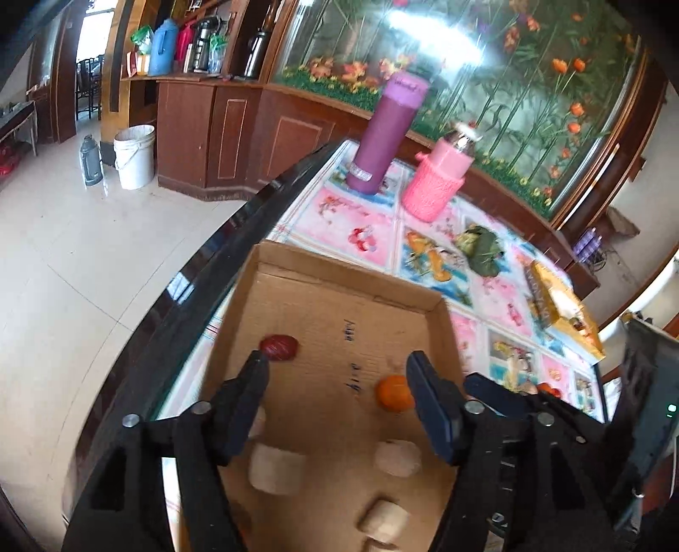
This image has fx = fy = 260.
Quick one: is the dark red date under 0.039 m wide? Return a boolean.
true
need distance the box at (357, 322) to the dark red date at (279, 347)
Use a full sentence.
The segment joining the box at (357, 322) and the dark red date at (279, 347) has a length of 0.087 m.
In the real world, how long is the dark red date? Use a full sentence.
The physical length of the dark red date comes to roughly 0.030 m.
